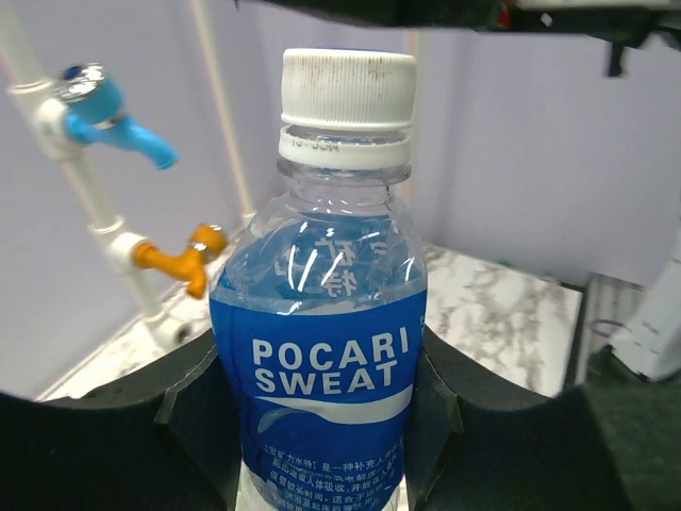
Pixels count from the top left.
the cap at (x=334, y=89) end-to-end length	0.028 meters
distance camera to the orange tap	0.448 meters
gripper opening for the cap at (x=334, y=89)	0.014 meters
